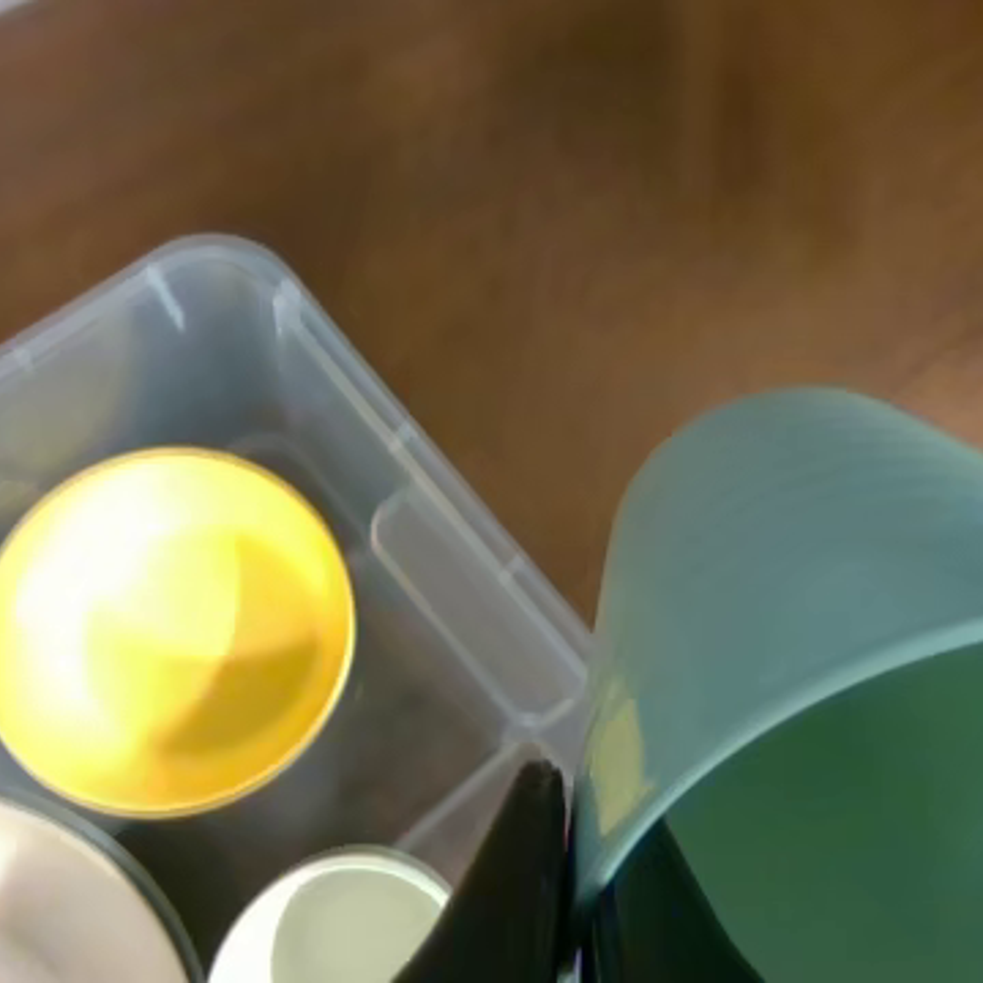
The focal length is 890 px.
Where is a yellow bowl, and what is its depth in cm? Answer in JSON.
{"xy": [162, 640], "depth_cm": 33.3}
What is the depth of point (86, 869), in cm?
28.4
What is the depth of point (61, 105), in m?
0.41
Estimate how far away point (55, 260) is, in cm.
39.2
